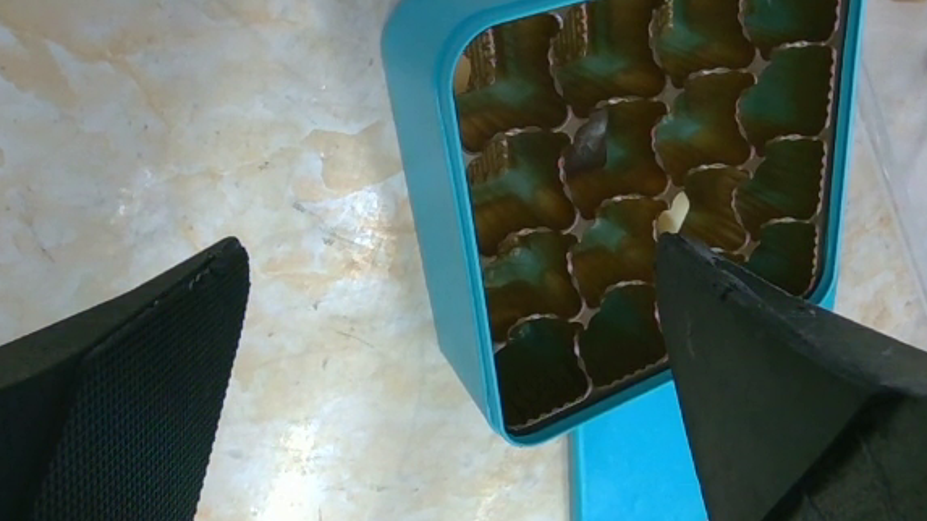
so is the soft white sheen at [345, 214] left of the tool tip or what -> Yep.
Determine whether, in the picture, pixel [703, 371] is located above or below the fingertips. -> Below.
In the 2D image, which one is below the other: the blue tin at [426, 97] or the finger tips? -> The finger tips.
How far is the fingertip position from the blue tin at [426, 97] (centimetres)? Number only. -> 9.3
